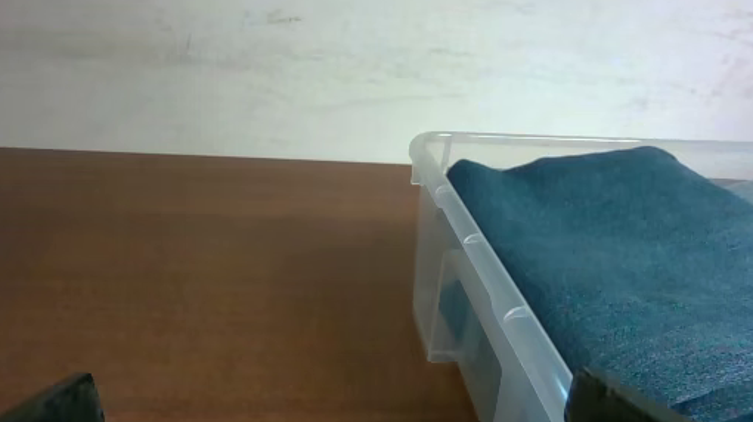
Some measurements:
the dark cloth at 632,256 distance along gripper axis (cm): 13.5
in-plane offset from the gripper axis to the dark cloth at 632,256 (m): right 0.146 and down 0.044
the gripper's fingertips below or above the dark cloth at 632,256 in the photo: below
